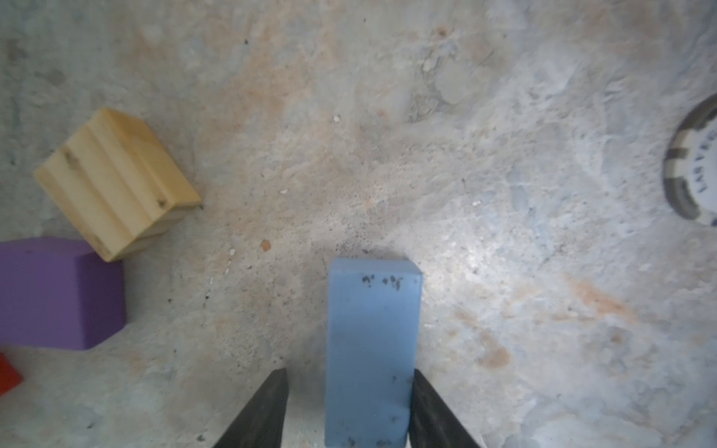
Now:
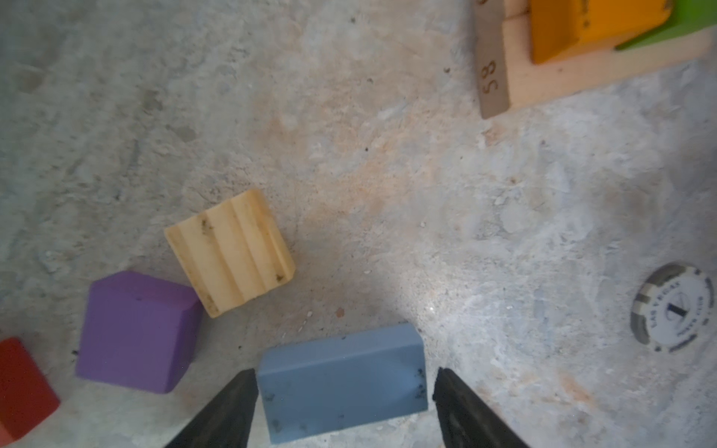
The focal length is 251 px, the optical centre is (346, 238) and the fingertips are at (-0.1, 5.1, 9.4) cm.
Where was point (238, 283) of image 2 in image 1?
[121, 217]
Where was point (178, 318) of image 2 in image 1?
[73, 266]
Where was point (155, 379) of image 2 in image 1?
[71, 334]
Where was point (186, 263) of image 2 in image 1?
[64, 205]
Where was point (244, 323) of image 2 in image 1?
[167, 273]
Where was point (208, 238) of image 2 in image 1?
[76, 172]
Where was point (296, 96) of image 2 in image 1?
[152, 1]
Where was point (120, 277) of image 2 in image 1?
[26, 240]
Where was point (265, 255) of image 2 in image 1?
[139, 179]
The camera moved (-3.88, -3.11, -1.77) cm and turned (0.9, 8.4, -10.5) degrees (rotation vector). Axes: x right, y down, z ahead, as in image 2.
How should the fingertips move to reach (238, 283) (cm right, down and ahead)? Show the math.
Same point in image 1: (121, 217)
Lens distortion: small
With the camera's turn undone = (121, 217) rotated by (-0.9, -8.4, 10.5) degrees = (54, 167)
Parallax in x = 54 − 238 = -184 px
Pixels from centre = 54 − 346 = -292 px
Depth = (focal length × move right − pixels from centre × move ahead) / parallax = (251 × (-3.88) − (-292) × (-1.77)) / (-184) = (-973.88 − 516.84) / (-184) = -1490.72 / (-184) = 8.1 cm
Right of the camera ≈ -3.5 cm
Down from the camera ≈ 1.3 cm
Offset = (right, down, depth) − fingertips = (-3.5, 1.3, 8.1) − (-0.1, 5.1, 9.4) = (-3.4, -3.8, -1.3) cm
Would the fingertips close on that exact spot? no
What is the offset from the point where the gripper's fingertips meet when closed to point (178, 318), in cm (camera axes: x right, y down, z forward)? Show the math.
Same point in image 1: (73, 266)
Lens distortion: small
With the camera's turn undone = (73, 266) rotated by (-0.9, -8.4, 10.5) degrees = (-25, 212)
Parallax in x = -25 − 178 = -203 px
Pixels from centre = -25 − 346 = -371 px
Depth = (focal length × move right − pixels from centre × move ahead) / parallax = (251 × (-3.88) − (-371) × (-1.77)) / (-203) = (-973.88 − 656.67) / (-203) = -1630.55 / (-203) = 8.0 cm
Right of the camera ≈ -5.3 cm
Down from the camera ≈ 2.4 cm
Offset = (right, down, depth) − fingertips = (-5.3, 2.4, 8.0) − (-0.1, 5.1, 9.4) = (-5.2, -2.7, -1.4) cm
Would the fingertips close on that exact spot? no
